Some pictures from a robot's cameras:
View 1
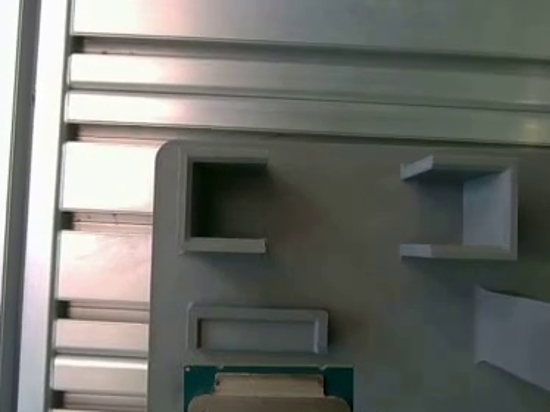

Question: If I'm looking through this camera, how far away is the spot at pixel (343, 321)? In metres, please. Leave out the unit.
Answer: 0.256

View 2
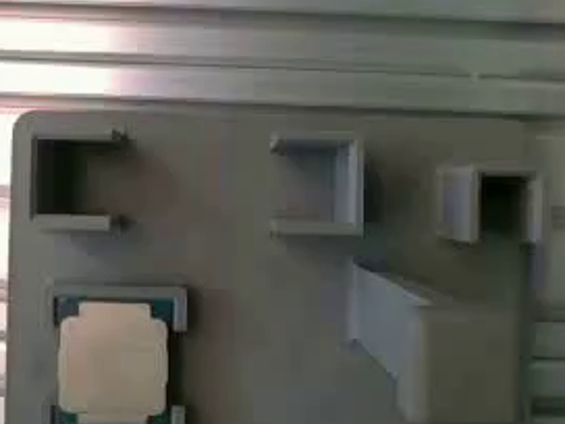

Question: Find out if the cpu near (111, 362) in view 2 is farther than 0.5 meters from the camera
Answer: no

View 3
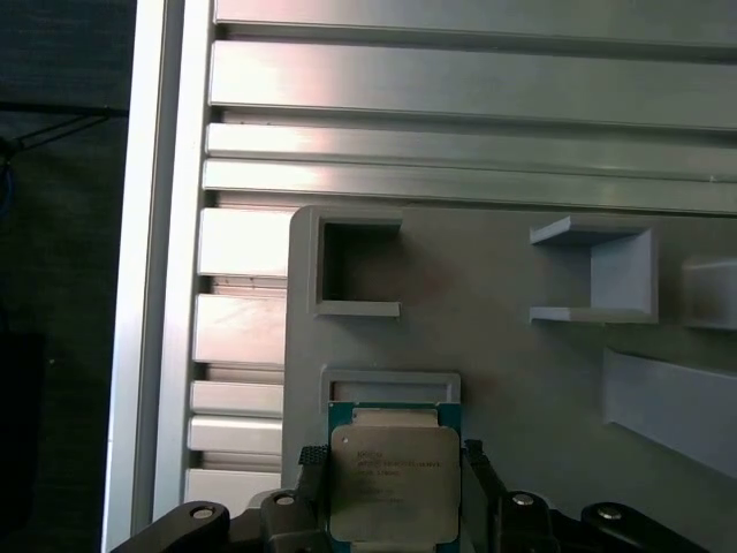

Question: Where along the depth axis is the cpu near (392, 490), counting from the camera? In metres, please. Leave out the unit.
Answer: 0.147

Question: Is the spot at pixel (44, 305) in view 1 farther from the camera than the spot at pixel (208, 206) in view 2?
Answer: no

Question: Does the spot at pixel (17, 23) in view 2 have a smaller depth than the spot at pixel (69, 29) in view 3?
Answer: yes

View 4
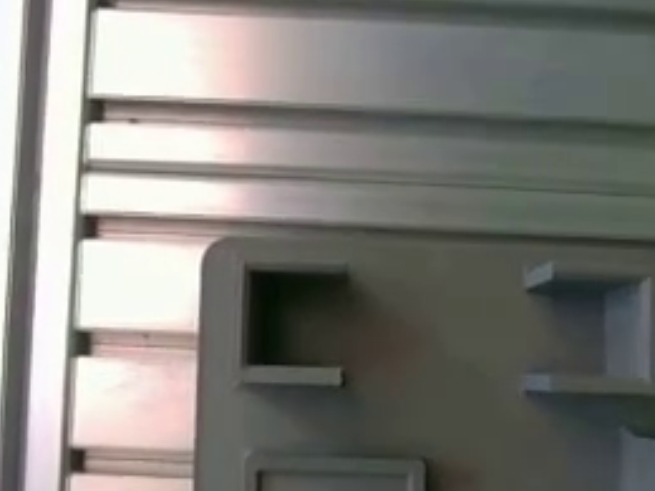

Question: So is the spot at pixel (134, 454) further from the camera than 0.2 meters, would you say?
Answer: yes

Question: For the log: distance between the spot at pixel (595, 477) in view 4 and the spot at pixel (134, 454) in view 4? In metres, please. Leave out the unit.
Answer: 0.155

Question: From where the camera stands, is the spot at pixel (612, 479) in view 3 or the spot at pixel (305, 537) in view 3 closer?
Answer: spot at pixel (305, 537) in view 3

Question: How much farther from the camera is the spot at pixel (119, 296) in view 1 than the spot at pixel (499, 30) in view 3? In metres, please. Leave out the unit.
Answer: 0.042

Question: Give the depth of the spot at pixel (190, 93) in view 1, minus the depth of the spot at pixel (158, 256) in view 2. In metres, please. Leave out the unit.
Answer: -0.077

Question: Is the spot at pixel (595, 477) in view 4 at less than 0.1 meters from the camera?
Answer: no

